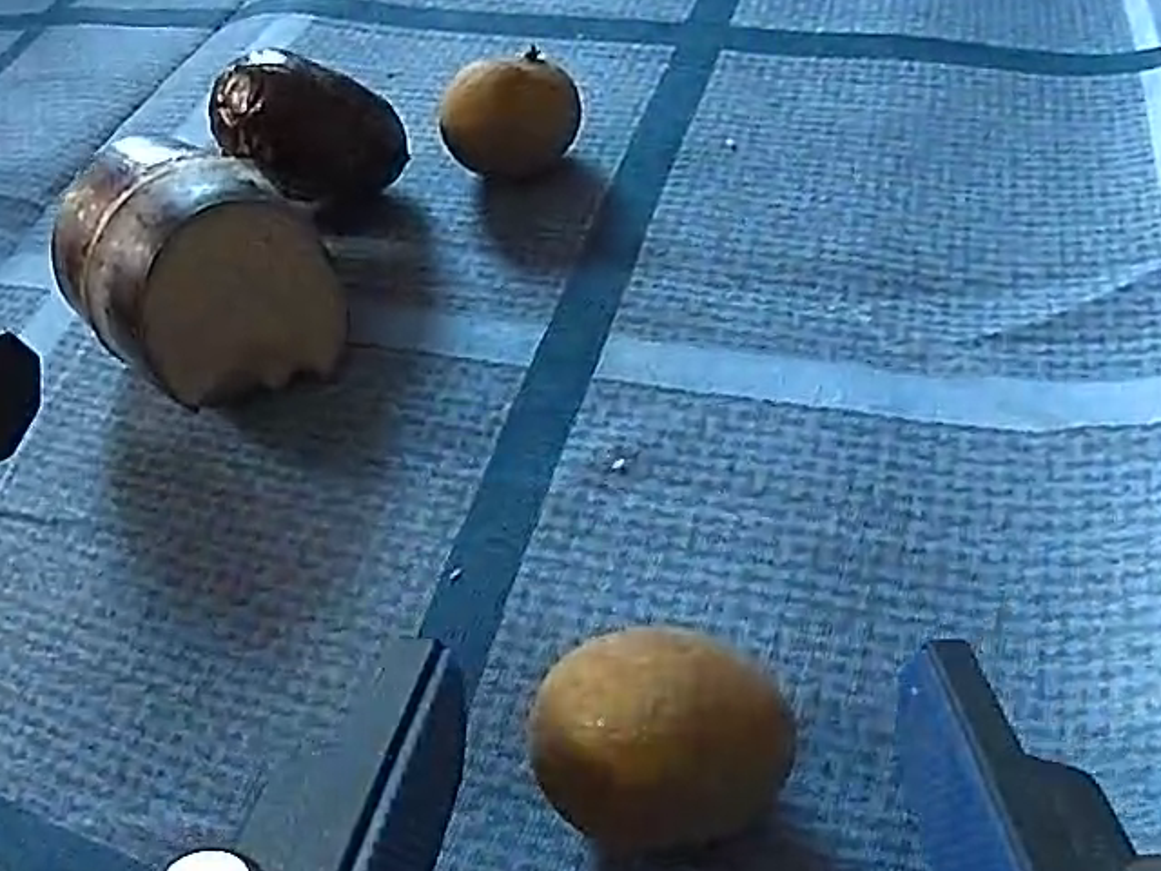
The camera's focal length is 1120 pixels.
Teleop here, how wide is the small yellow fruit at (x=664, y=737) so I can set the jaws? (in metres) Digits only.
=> 0.029
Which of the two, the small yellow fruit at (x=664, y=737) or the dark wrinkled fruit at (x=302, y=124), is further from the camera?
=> dark wrinkled fruit
